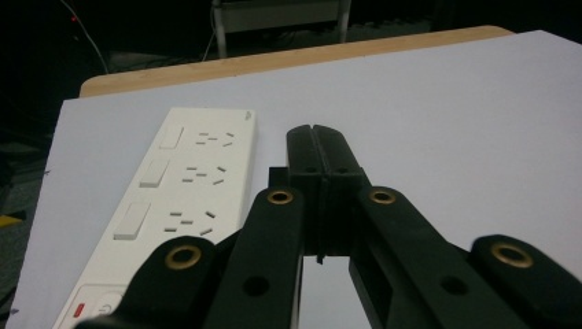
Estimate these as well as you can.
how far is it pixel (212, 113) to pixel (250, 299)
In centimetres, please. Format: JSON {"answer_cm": 26.8}
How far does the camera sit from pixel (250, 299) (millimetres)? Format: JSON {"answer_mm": 49}
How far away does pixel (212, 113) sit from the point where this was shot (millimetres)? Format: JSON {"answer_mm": 297}
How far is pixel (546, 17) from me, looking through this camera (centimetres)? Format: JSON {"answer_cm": 112.7}
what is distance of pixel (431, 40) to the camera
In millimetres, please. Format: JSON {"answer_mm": 572}
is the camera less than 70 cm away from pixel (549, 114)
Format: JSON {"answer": true}
